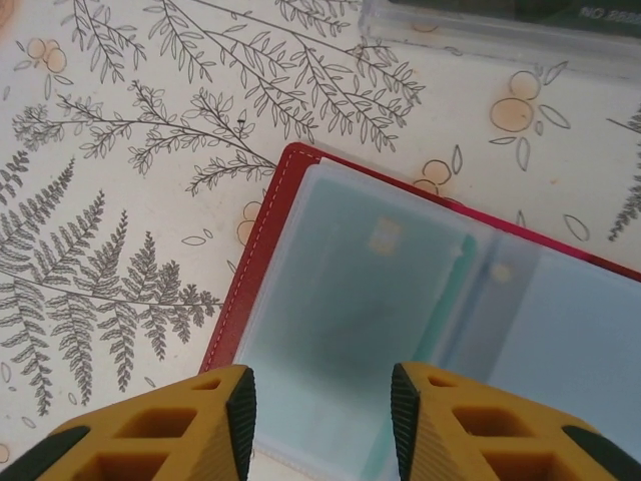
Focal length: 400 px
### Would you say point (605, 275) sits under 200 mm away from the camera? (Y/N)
Y.

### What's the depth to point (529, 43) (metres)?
0.12 m.

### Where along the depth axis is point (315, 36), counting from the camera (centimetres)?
14 cm.

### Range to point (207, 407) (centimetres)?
7 cm.

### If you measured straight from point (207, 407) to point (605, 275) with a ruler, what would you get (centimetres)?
12 cm.

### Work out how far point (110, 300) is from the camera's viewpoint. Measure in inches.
6 in.

